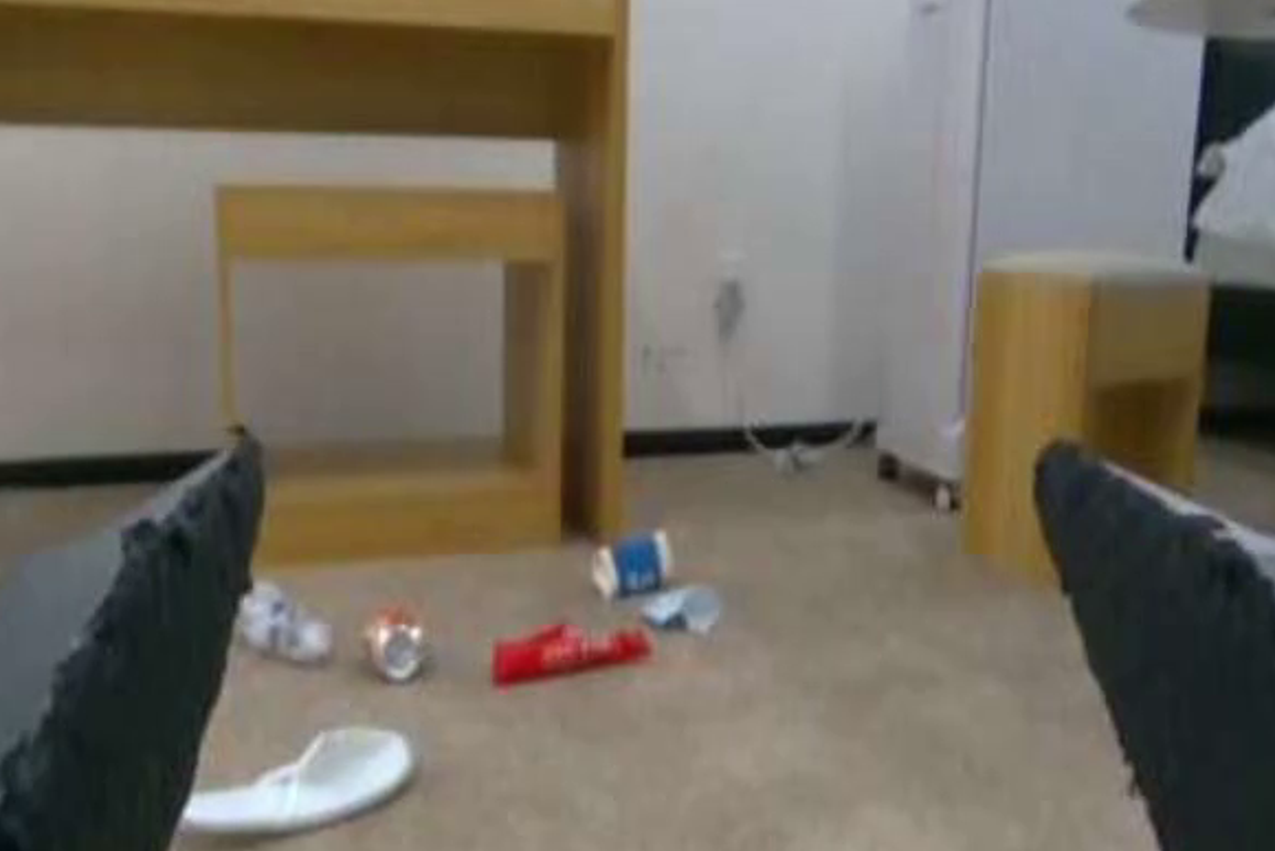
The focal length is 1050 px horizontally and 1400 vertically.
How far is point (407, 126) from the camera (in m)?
2.03
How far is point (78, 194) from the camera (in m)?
2.14
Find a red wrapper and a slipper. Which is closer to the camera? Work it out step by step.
Red wrapper: at (550, 651), depth: about 137.8 cm
Slipper: at (352, 768), depth: about 110.3 cm
Compare the depths: 110.3 < 137.8
Closer to the camera: slipper
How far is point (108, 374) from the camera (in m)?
2.19
